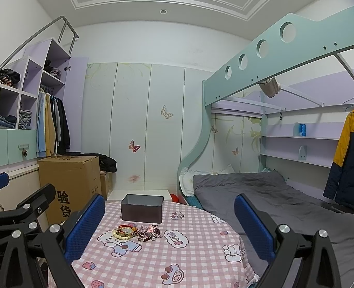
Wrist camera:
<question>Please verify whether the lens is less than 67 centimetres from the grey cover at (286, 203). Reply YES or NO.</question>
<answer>NO</answer>
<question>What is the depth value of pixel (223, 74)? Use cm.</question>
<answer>126.8 centimetres</answer>
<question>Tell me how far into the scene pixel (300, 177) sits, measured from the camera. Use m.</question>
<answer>1.310 metres</answer>
